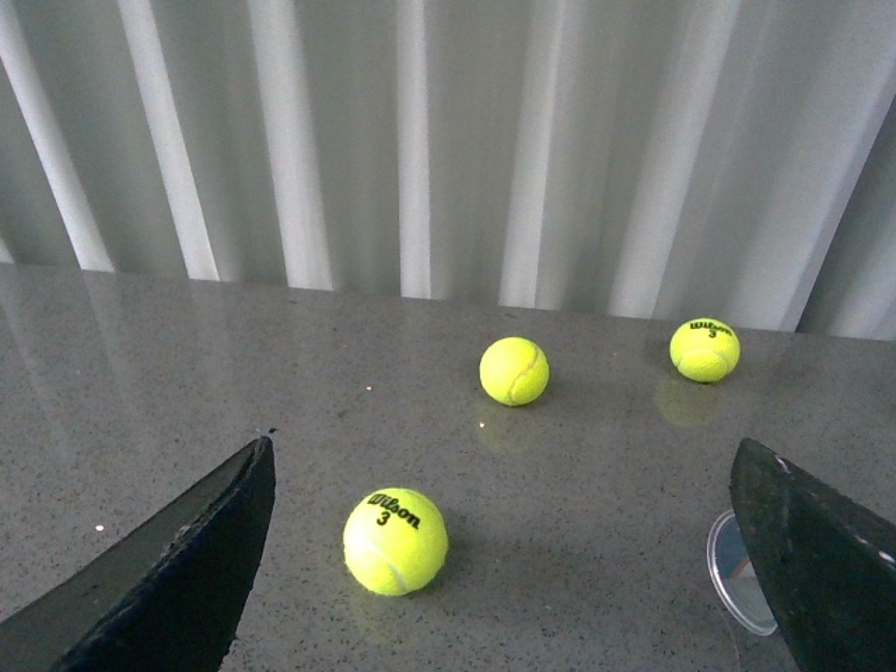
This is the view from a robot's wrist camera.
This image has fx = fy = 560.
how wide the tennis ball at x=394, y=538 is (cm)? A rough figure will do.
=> 7 centimetres
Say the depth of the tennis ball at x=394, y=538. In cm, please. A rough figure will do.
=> 35 centimetres
